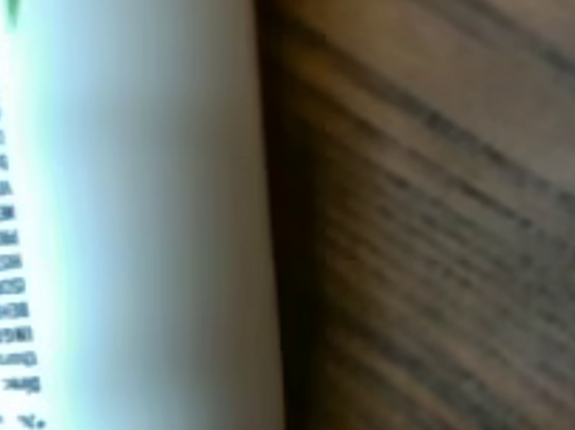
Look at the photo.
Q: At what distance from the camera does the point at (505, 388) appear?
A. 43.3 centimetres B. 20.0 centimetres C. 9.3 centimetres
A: C
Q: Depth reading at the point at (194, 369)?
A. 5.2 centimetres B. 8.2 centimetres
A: B
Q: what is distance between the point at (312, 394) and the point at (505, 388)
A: 2.1 centimetres
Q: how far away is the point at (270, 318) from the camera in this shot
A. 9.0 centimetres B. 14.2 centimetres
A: A
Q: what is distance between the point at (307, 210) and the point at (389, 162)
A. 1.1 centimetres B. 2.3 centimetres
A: A
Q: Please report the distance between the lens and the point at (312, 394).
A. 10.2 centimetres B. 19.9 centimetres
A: A
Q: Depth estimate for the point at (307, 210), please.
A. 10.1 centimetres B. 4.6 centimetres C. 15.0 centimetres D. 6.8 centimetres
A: A
